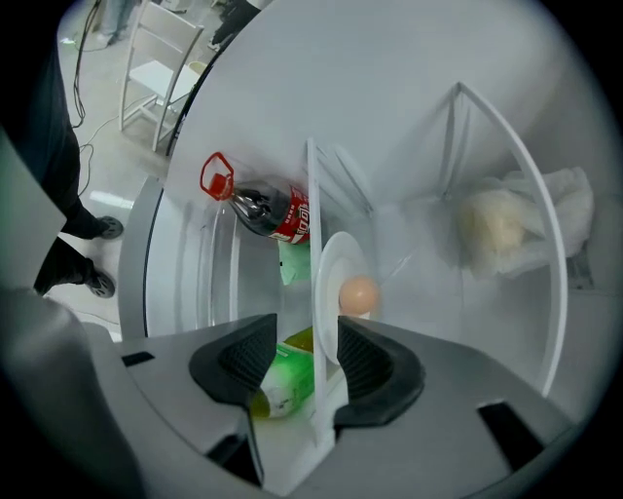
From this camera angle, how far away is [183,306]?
254 millimetres

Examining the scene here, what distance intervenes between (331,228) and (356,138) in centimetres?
27.8

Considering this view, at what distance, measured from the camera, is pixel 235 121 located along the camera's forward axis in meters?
0.137

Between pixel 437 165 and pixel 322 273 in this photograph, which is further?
pixel 437 165

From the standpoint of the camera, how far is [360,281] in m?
0.159

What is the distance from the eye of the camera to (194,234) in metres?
0.297

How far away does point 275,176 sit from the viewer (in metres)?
0.241

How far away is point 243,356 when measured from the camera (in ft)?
0.203

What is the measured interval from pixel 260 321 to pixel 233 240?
0.199 metres

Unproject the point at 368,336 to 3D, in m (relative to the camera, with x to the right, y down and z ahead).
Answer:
(0.029, 0.045, 0.064)

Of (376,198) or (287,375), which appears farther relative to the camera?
(376,198)

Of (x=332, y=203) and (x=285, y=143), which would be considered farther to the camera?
(x=332, y=203)

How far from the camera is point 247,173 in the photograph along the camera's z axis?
0.227 meters

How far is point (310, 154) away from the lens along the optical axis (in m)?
0.165

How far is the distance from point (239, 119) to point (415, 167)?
286 millimetres

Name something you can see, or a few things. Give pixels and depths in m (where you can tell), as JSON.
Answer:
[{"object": "egg", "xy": [359, 294], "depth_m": 0.150}, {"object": "cola bottle", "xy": [273, 209], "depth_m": 0.219}, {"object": "shelf", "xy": [312, 194], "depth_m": 0.146}, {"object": "green bottle", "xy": [281, 385]}]

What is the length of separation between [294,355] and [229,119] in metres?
0.349

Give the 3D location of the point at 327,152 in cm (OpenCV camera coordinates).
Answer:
(2.5, -13.9, 19.8)
